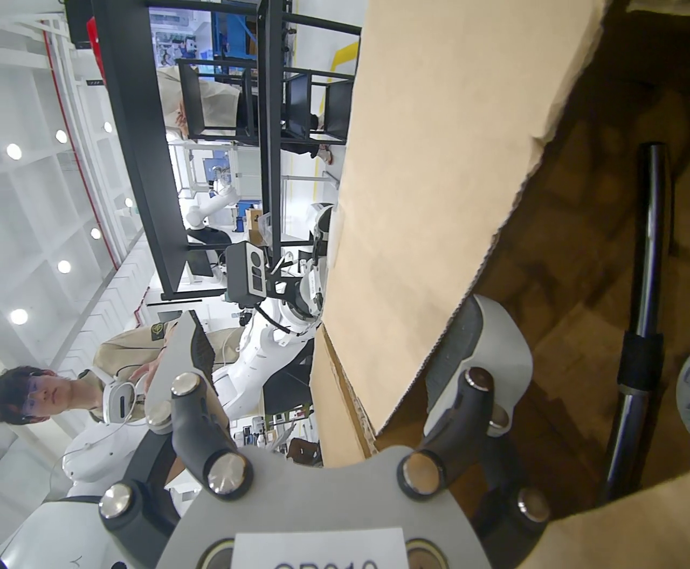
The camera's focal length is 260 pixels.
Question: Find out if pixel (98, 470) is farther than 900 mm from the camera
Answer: nope

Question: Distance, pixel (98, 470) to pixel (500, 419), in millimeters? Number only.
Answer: 666

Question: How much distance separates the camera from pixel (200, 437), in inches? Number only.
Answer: 2.7

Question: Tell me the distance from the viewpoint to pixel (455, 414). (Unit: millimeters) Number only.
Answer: 67

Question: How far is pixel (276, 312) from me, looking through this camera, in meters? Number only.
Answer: 0.408

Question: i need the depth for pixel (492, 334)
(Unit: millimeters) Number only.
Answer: 81

